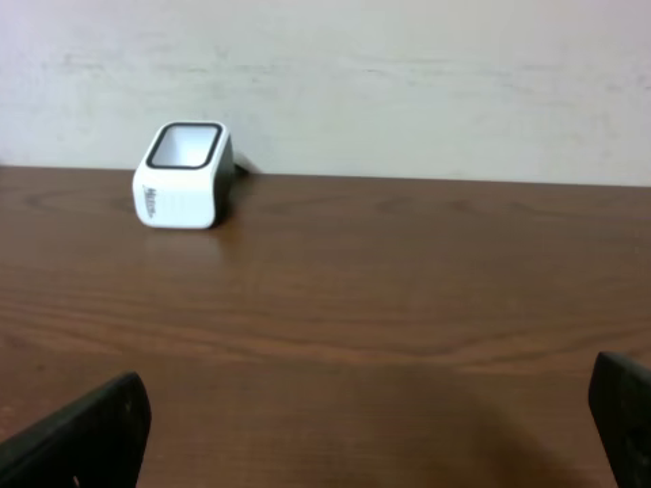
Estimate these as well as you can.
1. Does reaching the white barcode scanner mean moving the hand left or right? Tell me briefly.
It's left for the white barcode scanner.
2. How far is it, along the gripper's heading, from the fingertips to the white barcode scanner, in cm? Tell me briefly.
About 37.7 cm along the axis.
